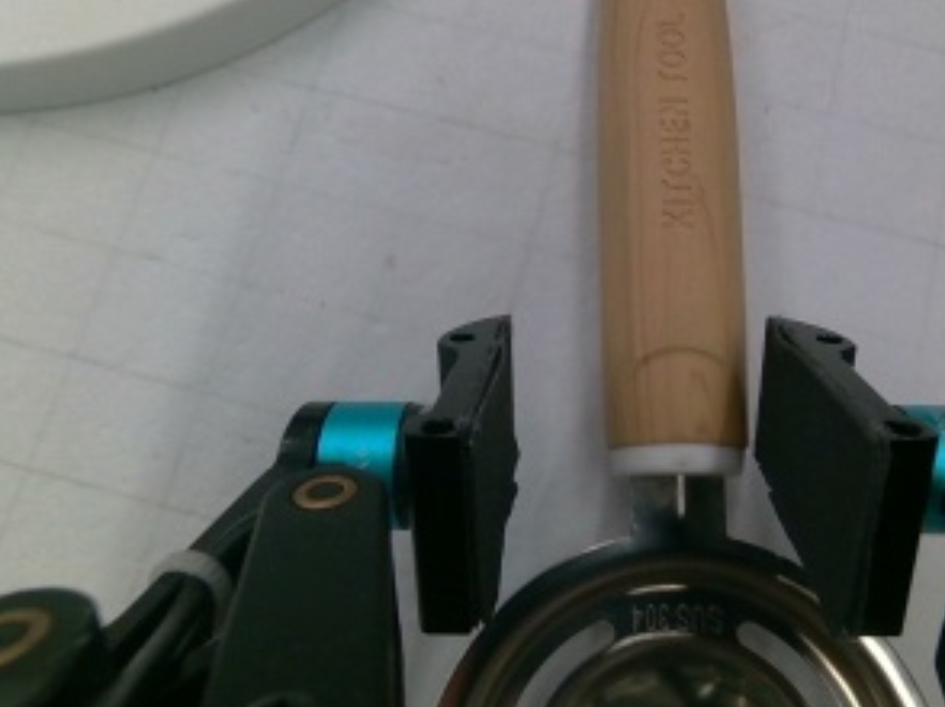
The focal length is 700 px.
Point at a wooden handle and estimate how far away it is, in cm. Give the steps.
Pixel: (670, 120)
Endpoints: (602, 210), (737, 206)
Apparent size = sqrt((737 - 602)^2 + (210 - 206)^2) = 135 px
Actual size ≈ 2.1 cm
Distance = focal length * actual size / apparent size = 700 * 2.1 / 135 = 10.9 cm
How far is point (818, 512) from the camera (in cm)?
7.6
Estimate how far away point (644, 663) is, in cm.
8.1
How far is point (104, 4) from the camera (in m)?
0.12
